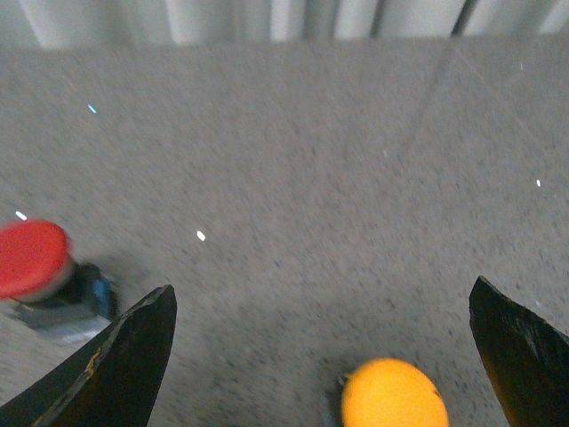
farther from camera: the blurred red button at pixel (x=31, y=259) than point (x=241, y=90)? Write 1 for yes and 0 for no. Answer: 0
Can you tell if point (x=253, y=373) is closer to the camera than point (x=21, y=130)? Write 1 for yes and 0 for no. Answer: 1
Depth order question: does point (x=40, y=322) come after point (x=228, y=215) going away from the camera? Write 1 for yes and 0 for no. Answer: 0
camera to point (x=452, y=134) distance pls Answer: 0.337 m
